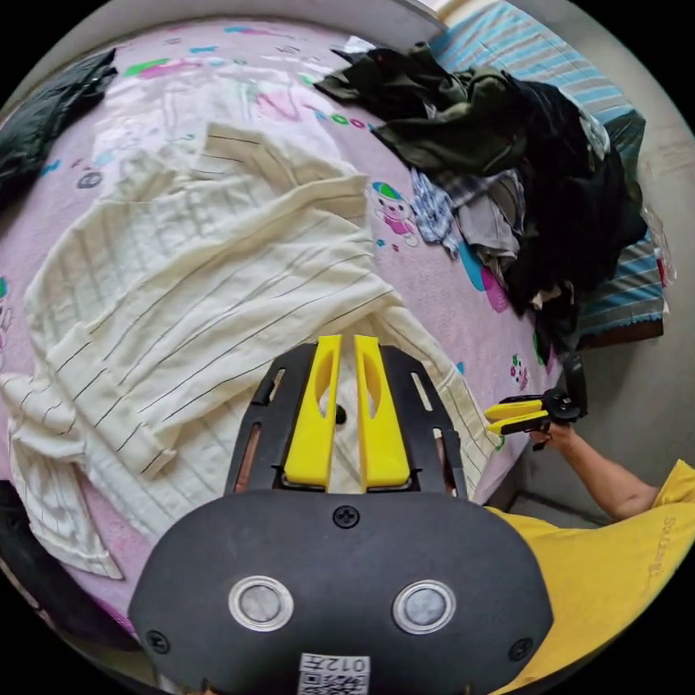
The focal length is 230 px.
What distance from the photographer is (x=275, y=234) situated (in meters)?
0.228

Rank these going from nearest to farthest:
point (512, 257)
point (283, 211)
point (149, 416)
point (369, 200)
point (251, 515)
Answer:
point (251, 515) → point (149, 416) → point (283, 211) → point (369, 200) → point (512, 257)

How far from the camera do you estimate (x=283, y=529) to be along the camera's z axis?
4.4 centimetres

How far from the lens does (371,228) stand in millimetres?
304

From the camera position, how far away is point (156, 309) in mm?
174

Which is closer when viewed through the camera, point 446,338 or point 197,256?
point 197,256

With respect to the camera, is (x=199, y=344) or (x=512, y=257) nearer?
(x=199, y=344)

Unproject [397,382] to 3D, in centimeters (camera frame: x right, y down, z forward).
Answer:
(2.0, 1.4, 9.3)

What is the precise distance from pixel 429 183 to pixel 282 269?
0.361m

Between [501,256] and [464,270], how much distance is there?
143 mm

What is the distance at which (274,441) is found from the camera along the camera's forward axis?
0.229 feet

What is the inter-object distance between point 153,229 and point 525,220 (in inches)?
29.27

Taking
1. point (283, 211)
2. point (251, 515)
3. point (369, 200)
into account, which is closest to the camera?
point (251, 515)

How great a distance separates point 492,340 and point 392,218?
0.319m

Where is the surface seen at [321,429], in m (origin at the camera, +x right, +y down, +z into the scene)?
(-0.009, 0.028, 0.075)

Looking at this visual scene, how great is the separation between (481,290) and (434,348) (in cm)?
27.2

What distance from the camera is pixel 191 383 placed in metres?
0.177

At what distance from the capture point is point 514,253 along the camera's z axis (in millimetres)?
435

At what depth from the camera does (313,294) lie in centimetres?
23.2

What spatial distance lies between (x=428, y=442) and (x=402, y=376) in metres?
0.032

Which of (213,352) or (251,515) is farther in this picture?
(213,352)

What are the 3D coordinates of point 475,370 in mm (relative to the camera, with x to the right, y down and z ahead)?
(240, 44, 392)

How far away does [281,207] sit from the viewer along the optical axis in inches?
8.85
